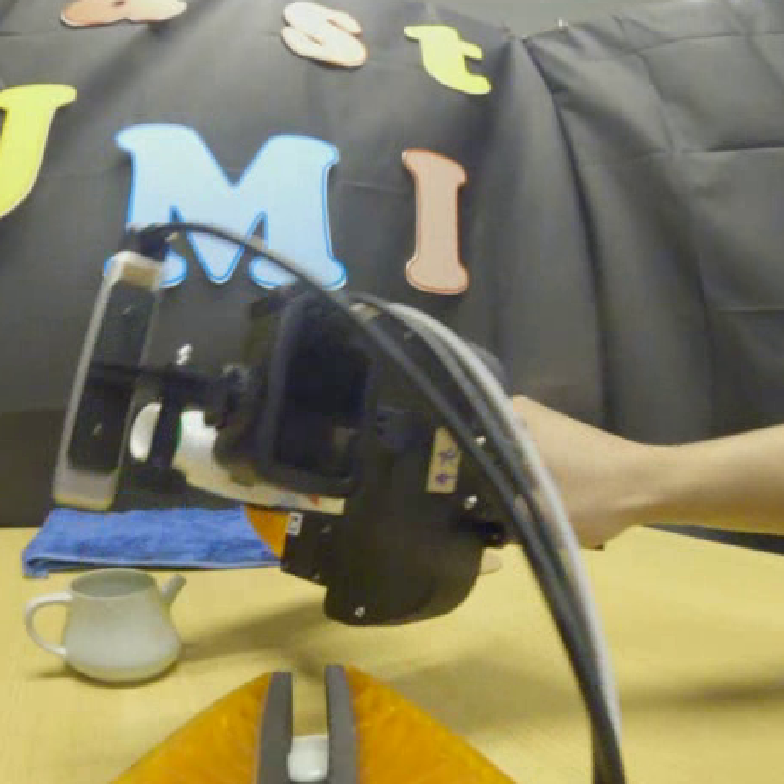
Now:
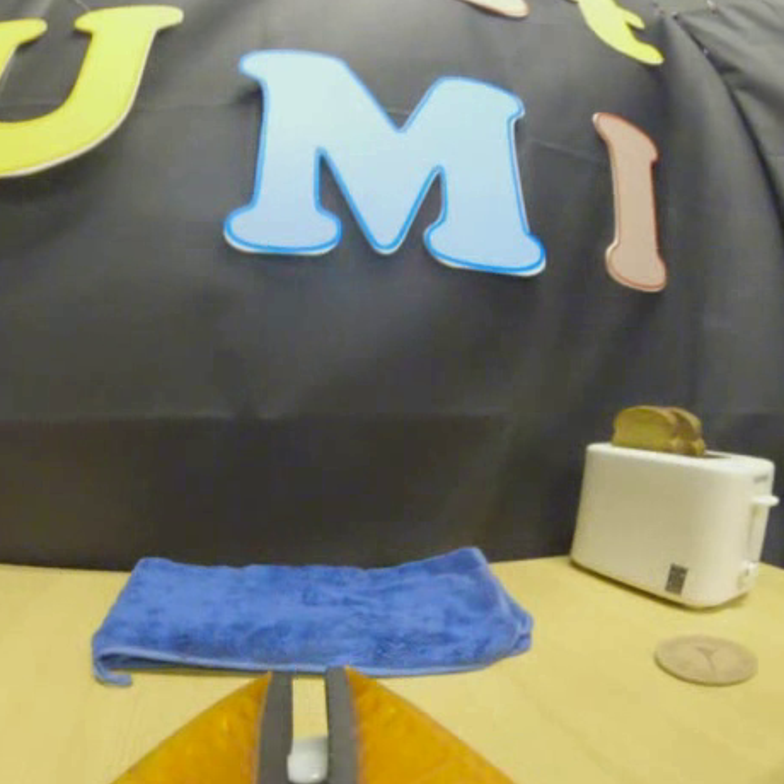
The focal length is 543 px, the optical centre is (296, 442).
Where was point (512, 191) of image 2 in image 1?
[320, 227]
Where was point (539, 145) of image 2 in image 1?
[349, 186]
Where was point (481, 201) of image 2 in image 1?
[295, 237]
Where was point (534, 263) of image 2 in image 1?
[337, 280]
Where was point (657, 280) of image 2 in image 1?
[456, 284]
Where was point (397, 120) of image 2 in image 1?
[233, 177]
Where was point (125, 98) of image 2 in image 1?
[32, 170]
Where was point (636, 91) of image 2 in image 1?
[457, 122]
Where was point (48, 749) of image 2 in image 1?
out of view
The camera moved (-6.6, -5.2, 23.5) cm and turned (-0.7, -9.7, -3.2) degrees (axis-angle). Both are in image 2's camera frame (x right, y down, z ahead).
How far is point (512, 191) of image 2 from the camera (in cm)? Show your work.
Same point in image 1: (320, 227)
Lens distortion: too large to triangulate
Depth ≈ 59.9 cm
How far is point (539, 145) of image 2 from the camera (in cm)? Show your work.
Same point in image 1: (349, 186)
Lens distortion: too large to triangulate
Depth ≈ 60.6 cm
